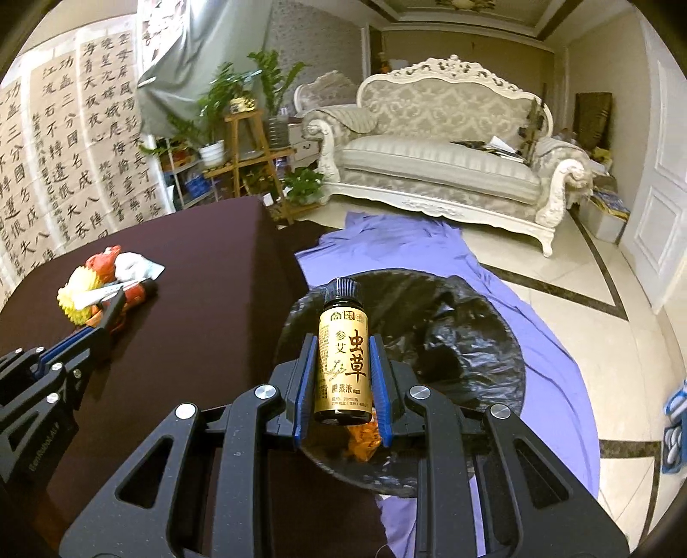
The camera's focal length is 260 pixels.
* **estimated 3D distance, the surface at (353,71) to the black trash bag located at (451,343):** 469.3 cm
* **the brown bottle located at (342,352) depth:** 10.6 cm
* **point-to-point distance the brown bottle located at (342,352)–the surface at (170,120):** 152.1 cm
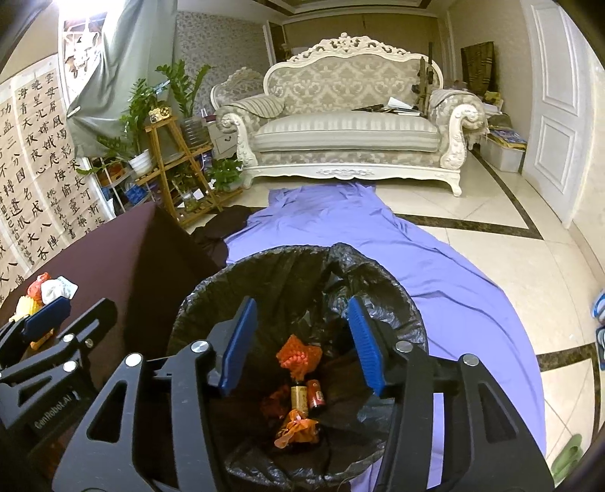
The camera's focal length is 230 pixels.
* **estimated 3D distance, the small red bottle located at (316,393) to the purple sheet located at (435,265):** 86.5 cm
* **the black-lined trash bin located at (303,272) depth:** 30.9 cm
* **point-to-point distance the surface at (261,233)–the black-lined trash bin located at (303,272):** 102.7 cm
